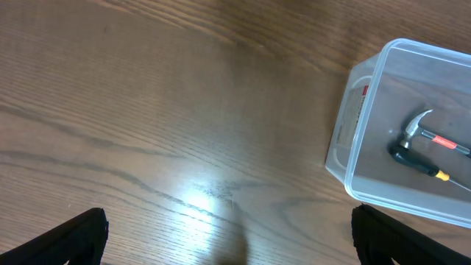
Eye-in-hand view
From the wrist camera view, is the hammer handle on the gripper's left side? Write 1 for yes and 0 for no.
0
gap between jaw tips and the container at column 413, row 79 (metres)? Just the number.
0.389
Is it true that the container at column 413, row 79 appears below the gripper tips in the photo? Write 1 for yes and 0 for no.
0
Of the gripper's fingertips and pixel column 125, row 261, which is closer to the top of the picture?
the gripper's fingertips
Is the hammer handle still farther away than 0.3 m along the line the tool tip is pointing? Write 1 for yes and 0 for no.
0
